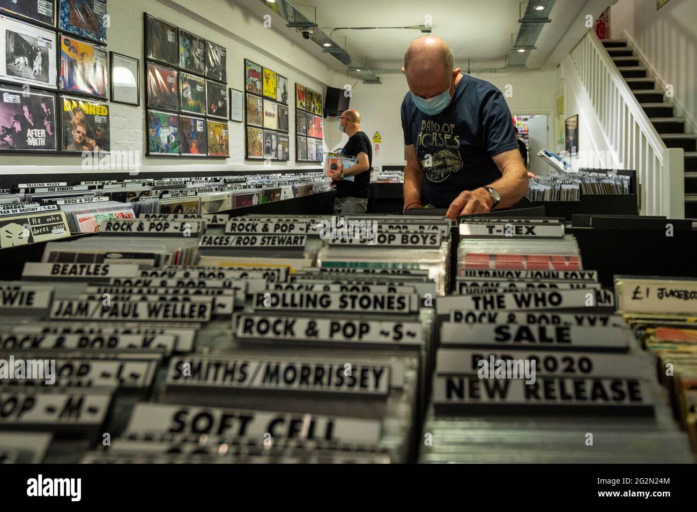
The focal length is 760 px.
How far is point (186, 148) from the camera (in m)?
5.839
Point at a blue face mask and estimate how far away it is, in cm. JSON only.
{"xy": [432, 102], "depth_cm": 249.7}
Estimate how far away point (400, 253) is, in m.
1.653
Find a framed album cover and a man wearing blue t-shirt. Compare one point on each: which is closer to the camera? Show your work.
Framed album cover: pixel (83, 67), depth ≈ 457.5 cm
Man wearing blue t-shirt: pixel (455, 137), depth ≈ 252.1 cm
Compare the depths: 252.1 < 457.5
Answer: man wearing blue t-shirt
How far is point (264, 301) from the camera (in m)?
1.513
